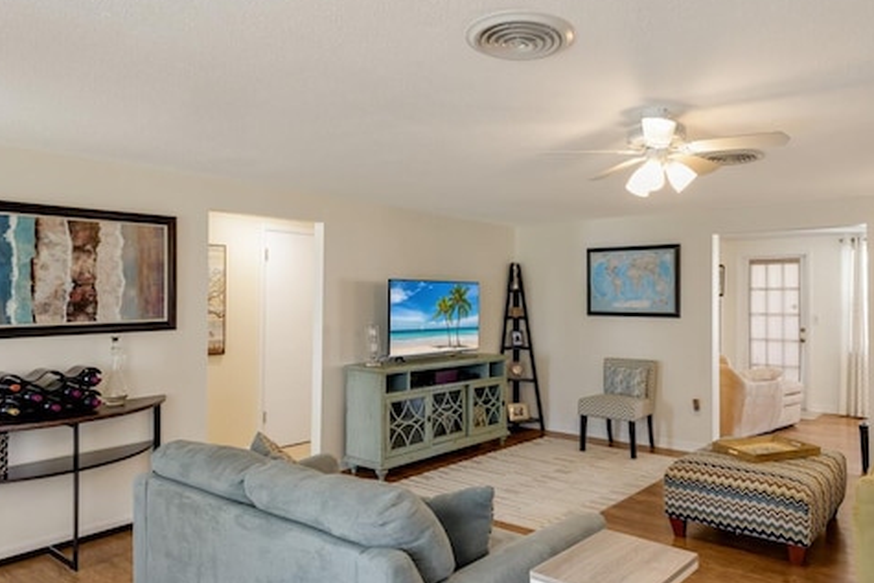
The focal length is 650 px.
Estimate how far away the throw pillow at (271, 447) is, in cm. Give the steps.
Edges: (252, 439), (294, 459)
True size: about 18.6 cm
Size in pixels = sqrt((294 - 252)^2 + (459 - 439)^2) = 47 px
Depth = focal length * true size / size in pixels = 650 * 18.6 / 47 = 257.2 cm
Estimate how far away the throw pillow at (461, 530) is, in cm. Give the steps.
Edges: (458, 489), (458, 570)
True size: about 25.2 cm
Size in pixels = 570 - 489 = 81 px
Depth = focal length * true size / size in pixels = 650 * 25.2 / 81 = 202.2 cm
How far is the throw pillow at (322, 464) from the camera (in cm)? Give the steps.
Edges: (298, 462), (339, 462)
True size: about 18.4 cm
Size in pixels = 339 - 298 = 41 px
Depth = focal length * true size / size in pixels = 650 * 18.4 / 41 = 291.7 cm
